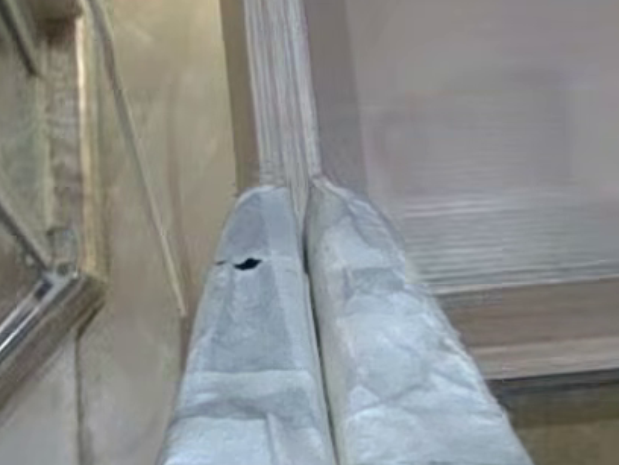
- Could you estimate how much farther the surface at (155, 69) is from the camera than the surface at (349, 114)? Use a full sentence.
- From the camera, the surface at (155, 69) is more distant than the surface at (349, 114) by 0.277 m.
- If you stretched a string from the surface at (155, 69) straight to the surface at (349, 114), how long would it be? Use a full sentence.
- distance from the surface at (155, 69) to the surface at (349, 114) is roughly 0.310 m
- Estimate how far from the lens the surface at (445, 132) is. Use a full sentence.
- The camera is separated from the surface at (445, 132) by 0.394 m.
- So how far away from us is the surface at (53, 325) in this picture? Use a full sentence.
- From the lens, the surface at (53, 325) is about 0.573 m away.
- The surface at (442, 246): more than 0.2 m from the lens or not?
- Yes
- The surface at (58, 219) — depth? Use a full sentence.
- The photo places the surface at (58, 219) at a depth of 0.585 m.
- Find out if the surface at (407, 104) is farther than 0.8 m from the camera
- No
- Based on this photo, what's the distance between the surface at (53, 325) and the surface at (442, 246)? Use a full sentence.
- The segment joining the surface at (53, 325) and the surface at (442, 246) has a length of 0.286 m.
